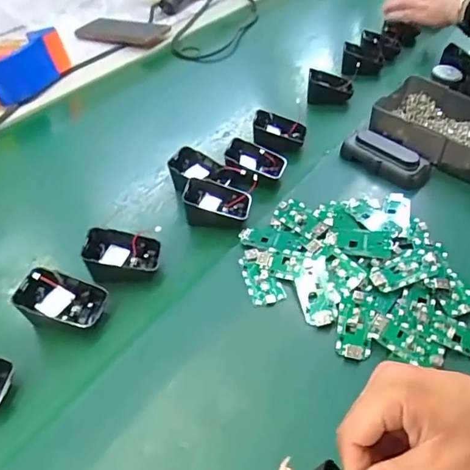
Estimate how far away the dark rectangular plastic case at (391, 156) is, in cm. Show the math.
Edges: (345, 139), (427, 181)
Actual size ≈ 11.1 cm
Size in pixels = √((427 − 345)² + (181 − 139)²) = 92 px
Focal length ≈ 480 px
Distance = focal length × actual size ÷ size in pixels = 480 × 11.1 ÷ 92 = 57.9 cm
